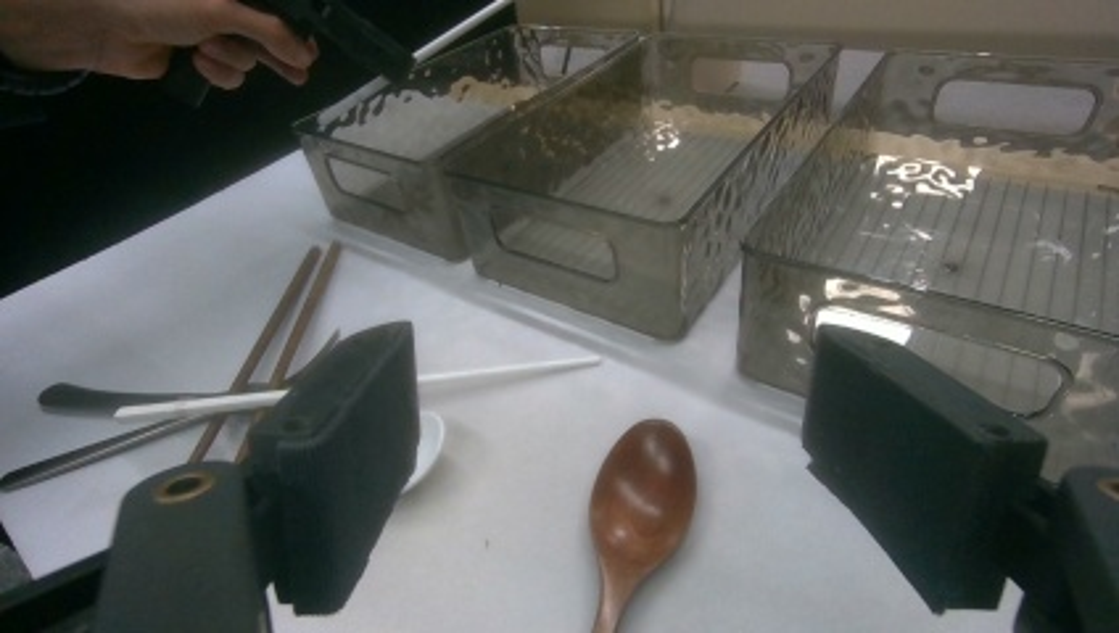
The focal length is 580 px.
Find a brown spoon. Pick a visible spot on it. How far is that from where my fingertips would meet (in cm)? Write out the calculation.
Where the fingertips would meet: at (604, 361), depth ≈ 11.2 cm
Brown spoon: at (642, 497), depth ≈ 22.6 cm
Ahead = object depth - fingertip depth = 22.6 - 11.2 = 11.4 cm
Right of the fingertips ≈ 2.5 cm
Down from the fingertips ≈ 6.2 cm
Straight-line distance = √(ahead² + right² + down²) = √(11.4² + 2.5² + 6.2²) = 13.2 cm
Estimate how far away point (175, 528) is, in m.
0.055
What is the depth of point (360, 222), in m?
0.442
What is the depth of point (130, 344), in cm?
37.7
